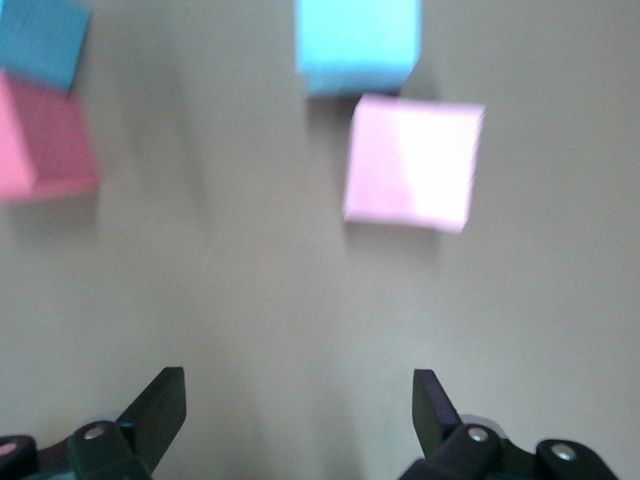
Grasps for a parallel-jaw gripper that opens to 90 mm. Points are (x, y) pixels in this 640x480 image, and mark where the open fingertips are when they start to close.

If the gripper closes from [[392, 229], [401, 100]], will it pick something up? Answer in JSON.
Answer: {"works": true}

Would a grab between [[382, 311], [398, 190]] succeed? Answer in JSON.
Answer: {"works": false, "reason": "finger_hits_object"}

